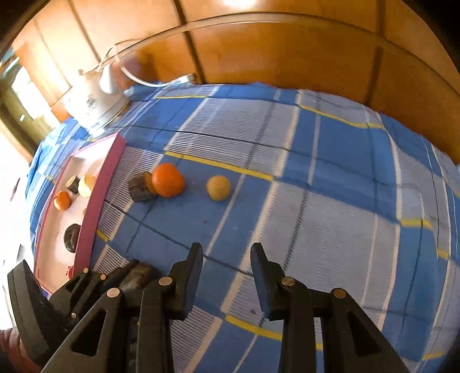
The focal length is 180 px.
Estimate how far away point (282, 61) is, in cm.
25.8
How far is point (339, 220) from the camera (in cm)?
16.2
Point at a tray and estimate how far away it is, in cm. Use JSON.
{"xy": [98, 159], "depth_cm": 29.3}
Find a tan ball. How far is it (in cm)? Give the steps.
Position in the image: (218, 185)
Edges: (215, 175), (223, 200)
Apparent size = √((223 − 215)² + (200 − 175)²) = 26 px
Actual size ≈ 2.8 cm
Distance from the camera = focal length × actual size ÷ apparent size = 180 × 2.8 ÷ 26 = 19.4 cm
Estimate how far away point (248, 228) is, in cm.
18.0
